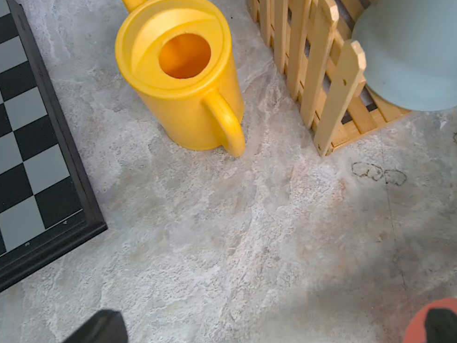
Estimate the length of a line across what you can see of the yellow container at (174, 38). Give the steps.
Physical size ≈ 8.6 cm
Edges: (123, 76), (232, 55)
Size in pixels = √((232 − 123)² + (76 − 55)²) = 111 px
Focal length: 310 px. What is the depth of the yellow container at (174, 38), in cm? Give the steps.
Distance from the camera = focal length × physical size ÷ size in pixels = 310 × 8.6 ÷ 111 = 24.0 cm
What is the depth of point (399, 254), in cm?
31.6
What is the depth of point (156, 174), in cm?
34.1
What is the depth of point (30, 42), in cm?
37.7
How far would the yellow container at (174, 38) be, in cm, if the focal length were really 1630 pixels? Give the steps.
Distance from the camera = focal length × physical size ÷ size in pixels = 1630 × 8.6 ÷ 111 = 126.3 cm
